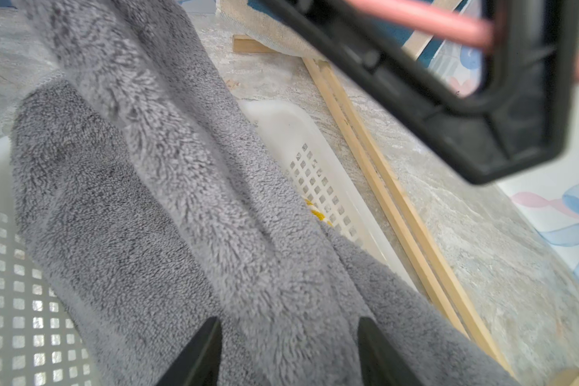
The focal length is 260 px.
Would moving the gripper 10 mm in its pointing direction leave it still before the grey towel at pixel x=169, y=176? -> yes
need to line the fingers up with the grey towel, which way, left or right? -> left
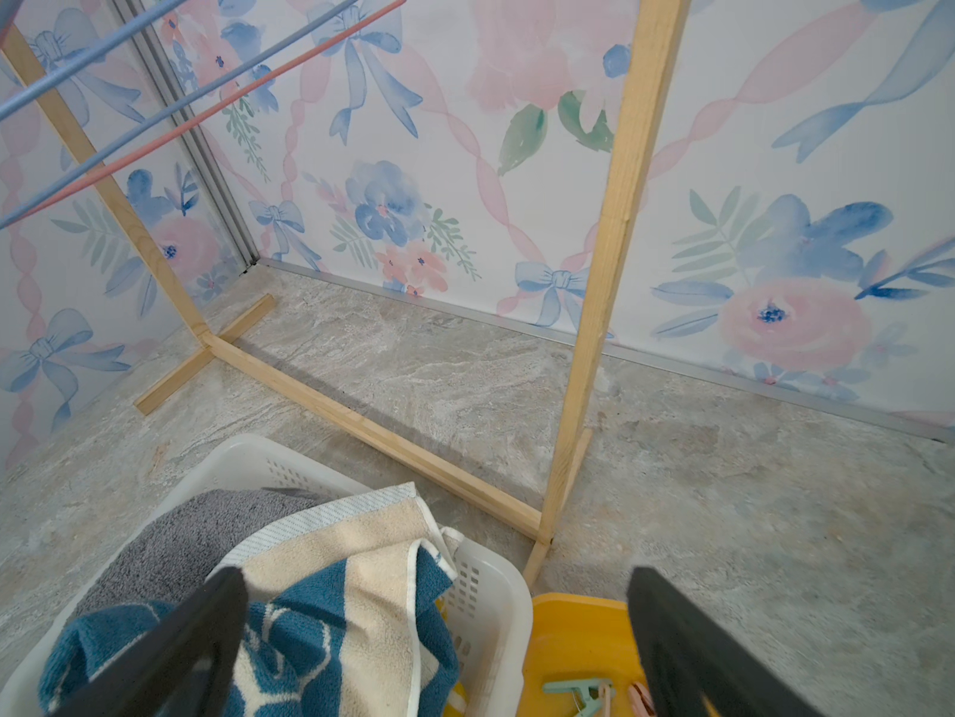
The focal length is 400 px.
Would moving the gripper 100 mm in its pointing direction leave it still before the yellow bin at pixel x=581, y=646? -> yes
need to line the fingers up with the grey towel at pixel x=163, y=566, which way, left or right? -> left
